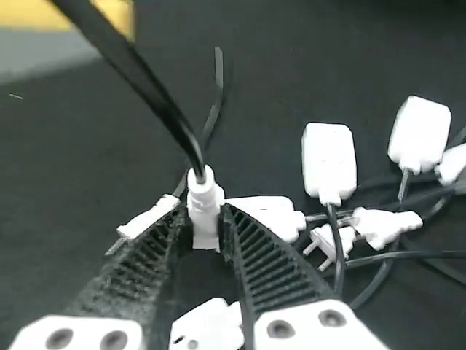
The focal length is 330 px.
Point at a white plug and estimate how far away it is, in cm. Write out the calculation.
Pixel: (328, 146)
Edge pixels: (302, 164), (355, 164)
Span in the image = 355 − 302 = 53 px
Actual span ≈ 3.3 cm
Distance from the camera = focal length × actual span / span in the image = 330 × 3.3 / 53 = 20.5 cm
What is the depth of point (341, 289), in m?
0.18
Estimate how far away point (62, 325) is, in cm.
7.2
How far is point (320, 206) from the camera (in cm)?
21.6
